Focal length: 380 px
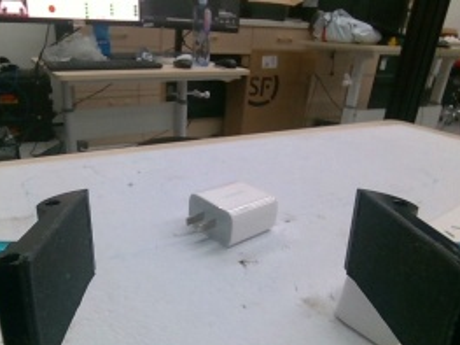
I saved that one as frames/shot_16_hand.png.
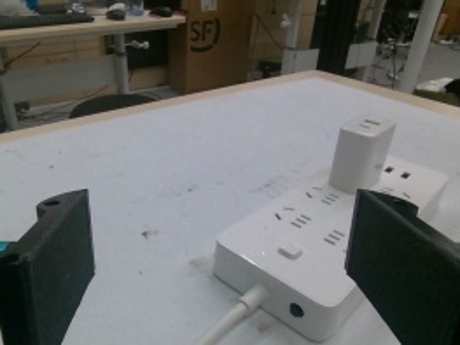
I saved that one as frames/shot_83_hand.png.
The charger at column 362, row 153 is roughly four centimetres across.
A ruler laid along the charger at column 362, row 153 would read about six centimetres.
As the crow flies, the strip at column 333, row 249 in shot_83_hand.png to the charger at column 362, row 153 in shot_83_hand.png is nine centimetres.
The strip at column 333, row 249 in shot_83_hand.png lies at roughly twenty-four centimetres from the camera.
